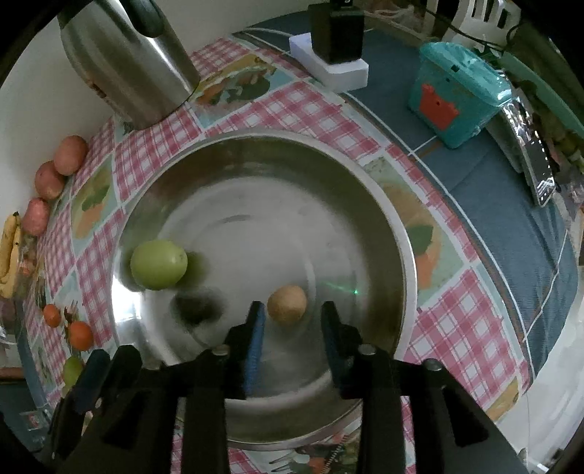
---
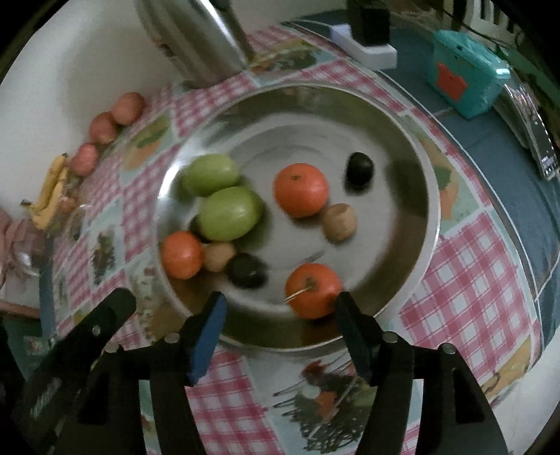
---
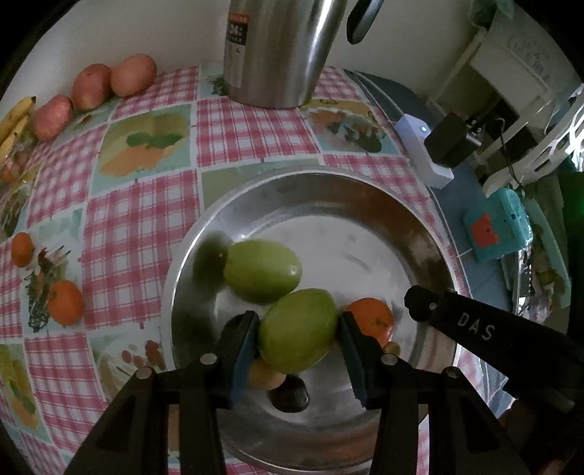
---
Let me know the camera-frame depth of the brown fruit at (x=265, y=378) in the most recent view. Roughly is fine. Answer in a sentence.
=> Relative to the camera, the brown fruit at (x=265, y=378) in the most recent view sits at a depth of 121 mm.
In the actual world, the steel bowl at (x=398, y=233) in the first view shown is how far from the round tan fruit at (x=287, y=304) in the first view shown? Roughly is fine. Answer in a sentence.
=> The direct distance between the steel bowl at (x=398, y=233) in the first view shown and the round tan fruit at (x=287, y=304) in the first view shown works out to 78 mm.
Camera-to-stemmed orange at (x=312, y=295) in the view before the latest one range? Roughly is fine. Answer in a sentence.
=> The estimated depth of the stemmed orange at (x=312, y=295) in the view before the latest one from the camera is 122 mm.
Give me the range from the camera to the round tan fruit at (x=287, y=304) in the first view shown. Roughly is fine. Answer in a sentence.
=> The round tan fruit at (x=287, y=304) in the first view shown appears at a camera distance of 129 mm.
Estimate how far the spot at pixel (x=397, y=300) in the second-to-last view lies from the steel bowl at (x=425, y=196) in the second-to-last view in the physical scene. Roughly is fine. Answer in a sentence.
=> In the real scene, the steel bowl at (x=425, y=196) in the second-to-last view and the spot at pixel (x=397, y=300) in the second-to-last view are separated by 69 mm, point to point.
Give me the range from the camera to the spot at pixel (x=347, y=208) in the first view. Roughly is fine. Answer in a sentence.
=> The range from the camera to the spot at pixel (x=347, y=208) in the first view is 147 mm.
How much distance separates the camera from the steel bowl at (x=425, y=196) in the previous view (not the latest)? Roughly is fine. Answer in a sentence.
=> From the lens, the steel bowl at (x=425, y=196) in the previous view (not the latest) is about 113 mm away.
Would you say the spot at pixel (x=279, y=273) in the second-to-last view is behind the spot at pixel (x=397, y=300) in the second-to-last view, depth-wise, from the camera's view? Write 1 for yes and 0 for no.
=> 1
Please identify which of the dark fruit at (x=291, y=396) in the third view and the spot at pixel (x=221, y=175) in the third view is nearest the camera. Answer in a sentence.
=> Of the dark fruit at (x=291, y=396) in the third view and the spot at pixel (x=221, y=175) in the third view, the camera is closer to the dark fruit at (x=291, y=396) in the third view.
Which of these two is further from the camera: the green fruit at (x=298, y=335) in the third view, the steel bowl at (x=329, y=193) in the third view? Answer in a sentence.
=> Between the green fruit at (x=298, y=335) in the third view and the steel bowl at (x=329, y=193) in the third view, the more distant from the lens is the steel bowl.
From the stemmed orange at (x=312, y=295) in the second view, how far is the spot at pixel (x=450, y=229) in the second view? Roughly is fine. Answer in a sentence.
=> distance from the stemmed orange at (x=312, y=295) in the second view to the spot at pixel (x=450, y=229) in the second view is roughly 122 mm
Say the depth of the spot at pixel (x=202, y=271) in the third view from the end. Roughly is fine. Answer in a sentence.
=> Along the camera's viewing axis, the spot at pixel (x=202, y=271) in the third view from the end is 168 mm out.
